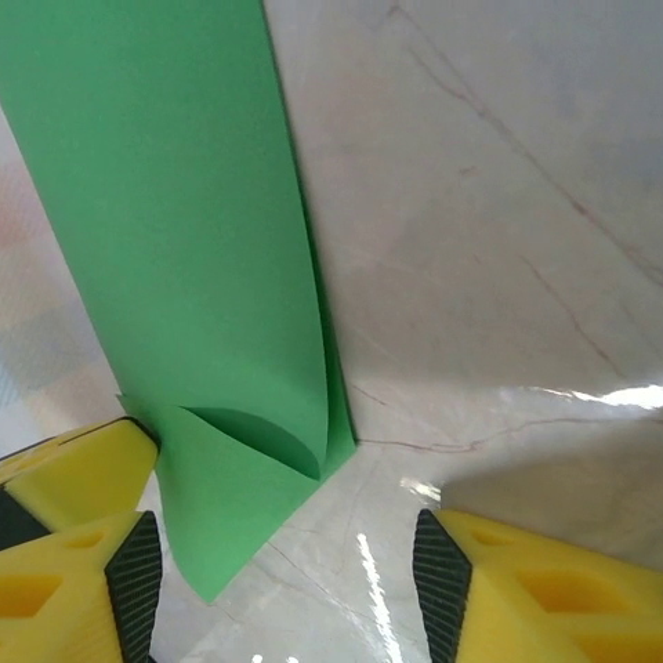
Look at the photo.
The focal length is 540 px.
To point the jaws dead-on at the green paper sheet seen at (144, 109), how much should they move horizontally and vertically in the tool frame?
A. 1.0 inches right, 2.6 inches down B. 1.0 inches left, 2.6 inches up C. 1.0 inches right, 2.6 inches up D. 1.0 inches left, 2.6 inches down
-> B. 1.0 inches left, 2.6 inches up
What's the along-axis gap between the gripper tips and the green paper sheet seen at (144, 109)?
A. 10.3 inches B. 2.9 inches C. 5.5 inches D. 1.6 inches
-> D. 1.6 inches
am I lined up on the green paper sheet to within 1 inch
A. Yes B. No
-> B. No
